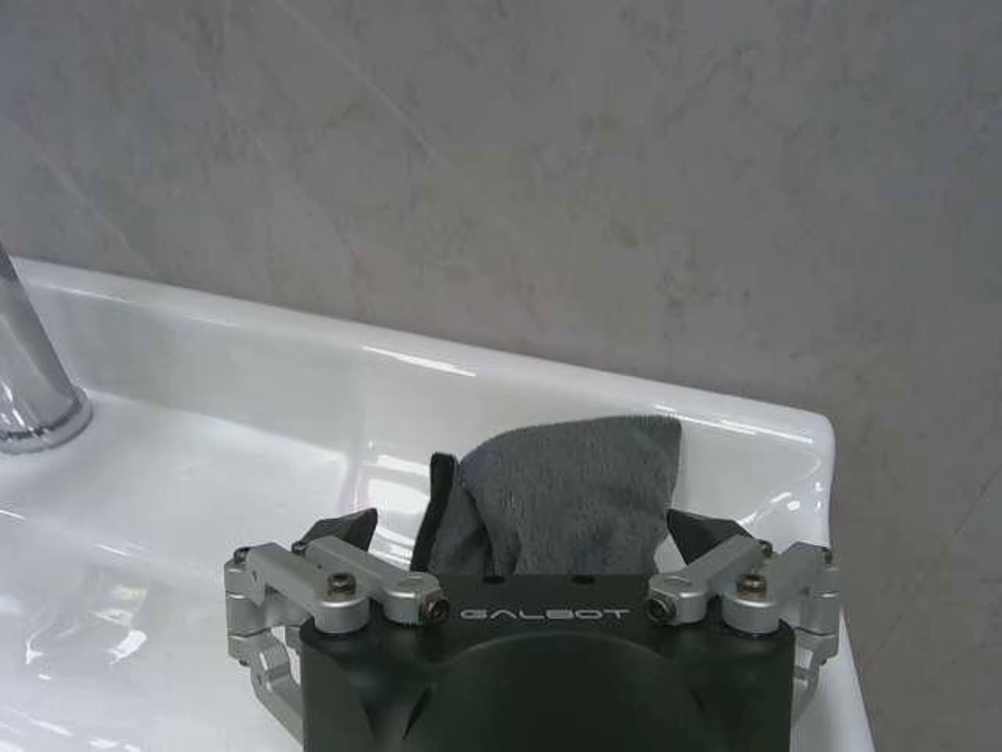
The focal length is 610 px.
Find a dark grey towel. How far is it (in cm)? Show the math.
Position in the image: (567, 491)
Endpoints: (436, 497), (672, 497)
Apparent size = 672 − 436 = 236 px
Real size ≈ 9.8 cm
Distance from the camera = focal length × real size ÷ apparent size = 610 × 9.8 ÷ 236 = 25.3 cm
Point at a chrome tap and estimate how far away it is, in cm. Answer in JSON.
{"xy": [32, 394], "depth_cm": 31.1}
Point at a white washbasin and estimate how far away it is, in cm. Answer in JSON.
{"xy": [237, 368], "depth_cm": 32.2}
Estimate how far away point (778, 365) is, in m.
0.27
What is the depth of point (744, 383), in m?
0.28
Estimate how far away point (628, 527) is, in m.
0.22
